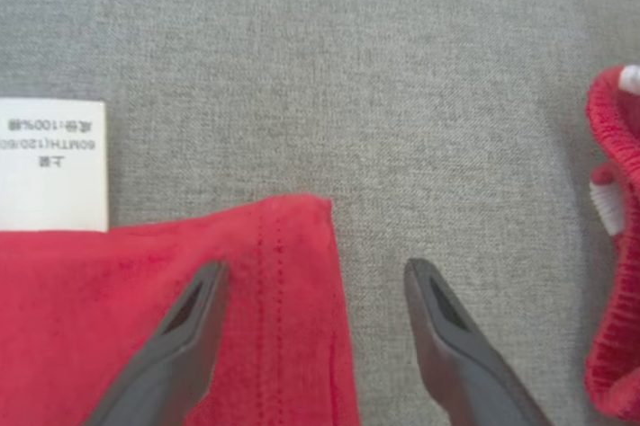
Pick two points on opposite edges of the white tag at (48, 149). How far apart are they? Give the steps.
Actual size ≈ 3.2 cm
Edge pixels: (48, 99), (48, 229)
Size in the image = 229 − 99 = 130 px
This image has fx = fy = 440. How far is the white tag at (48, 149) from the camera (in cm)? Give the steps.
Distance from the camera = focal length × actual size / size in the image = 440 × 3.2 / 130 = 10.8 cm
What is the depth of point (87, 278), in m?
0.11
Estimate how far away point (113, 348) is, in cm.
11.1
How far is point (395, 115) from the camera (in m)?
0.13
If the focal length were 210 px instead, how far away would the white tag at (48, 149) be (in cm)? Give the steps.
Distance from the camera = focal length × actual size / size in the image = 210 × 3.2 / 130 = 5.2 cm
